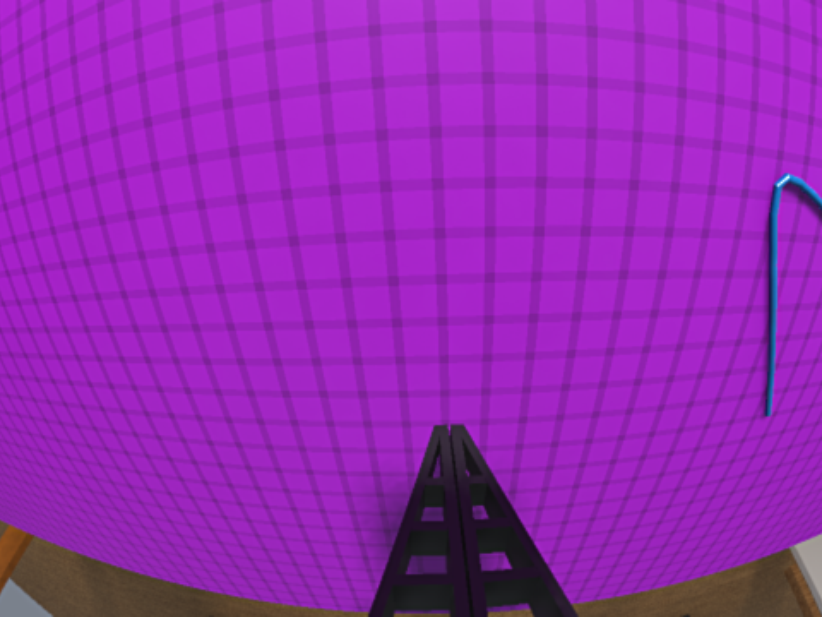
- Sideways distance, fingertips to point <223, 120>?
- 6.6 cm left
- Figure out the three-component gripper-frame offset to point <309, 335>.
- 4.6 cm left, 2.1 cm up, 2.5 cm forward
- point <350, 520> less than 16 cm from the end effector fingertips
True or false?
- True
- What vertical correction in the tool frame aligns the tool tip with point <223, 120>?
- 9.2 cm up
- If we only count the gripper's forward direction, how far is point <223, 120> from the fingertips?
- About 2.5 cm
